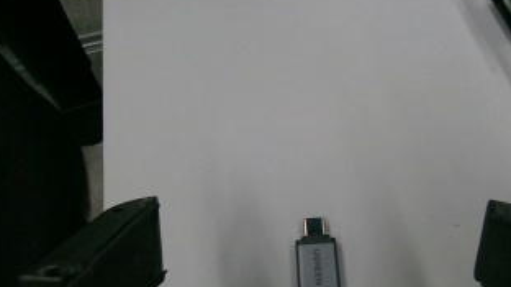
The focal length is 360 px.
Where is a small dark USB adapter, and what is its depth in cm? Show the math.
Location: (315, 246)
Edges: (297, 257), (337, 254)
Size in pixels = sqrt((337 - 297)^2 + (257 - 254)^2) = 40 px
Actual size ≈ 1.3 cm
Distance from the camera = focal length * actual size / size in pixels = 360 * 1.3 / 40 = 11.7 cm
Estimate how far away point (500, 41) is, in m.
0.157
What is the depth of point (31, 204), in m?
0.186
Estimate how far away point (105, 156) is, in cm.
15.5
